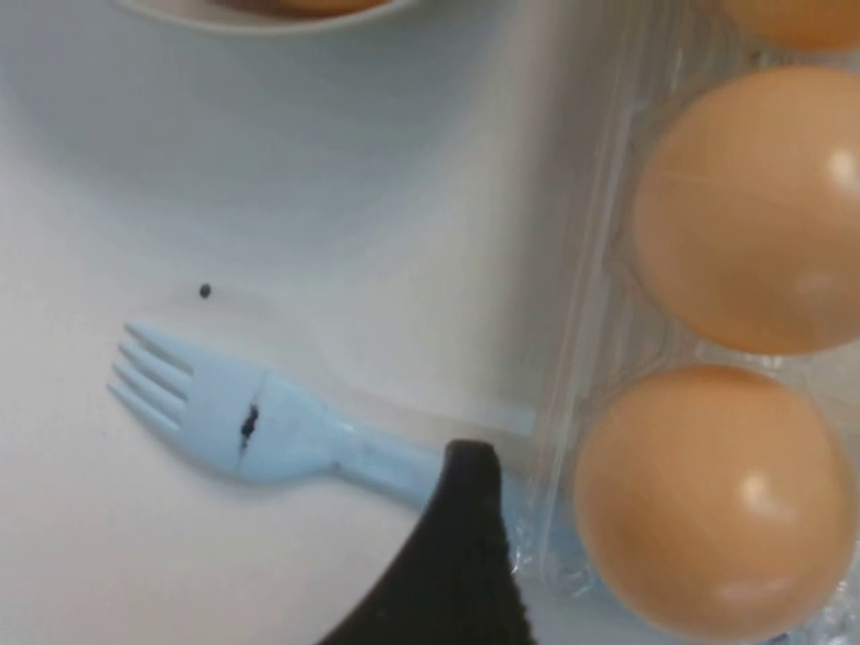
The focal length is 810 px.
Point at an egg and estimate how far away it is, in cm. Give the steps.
Location: (745, 227)
Edge pixels: (745, 77), (745, 351)
Size in pixels = 351 - 77 = 274 px
True size ≈ 4.0 cm
Distance from the camera = focal length * true size / size in pixels = 810 * 4.0 / 274 = 11.8 cm
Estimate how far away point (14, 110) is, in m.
0.194
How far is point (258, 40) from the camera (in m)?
0.180
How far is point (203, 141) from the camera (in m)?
0.186
